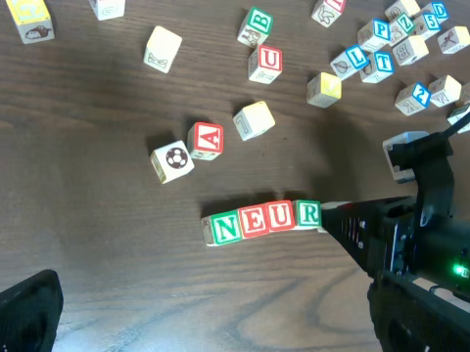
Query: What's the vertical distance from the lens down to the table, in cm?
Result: 31.7 cm
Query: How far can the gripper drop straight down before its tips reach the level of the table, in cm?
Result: 22.2 cm
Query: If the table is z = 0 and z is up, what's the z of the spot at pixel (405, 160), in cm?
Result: 13.3 cm
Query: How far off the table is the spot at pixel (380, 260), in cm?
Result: 10.3 cm
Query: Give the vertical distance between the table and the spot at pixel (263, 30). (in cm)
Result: 2.9 cm
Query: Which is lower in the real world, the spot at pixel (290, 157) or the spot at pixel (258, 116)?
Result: the spot at pixel (290, 157)
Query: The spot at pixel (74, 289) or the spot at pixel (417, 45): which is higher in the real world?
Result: the spot at pixel (417, 45)
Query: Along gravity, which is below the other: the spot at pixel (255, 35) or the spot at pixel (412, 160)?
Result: the spot at pixel (255, 35)
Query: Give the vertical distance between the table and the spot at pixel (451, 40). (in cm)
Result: 1.9 cm
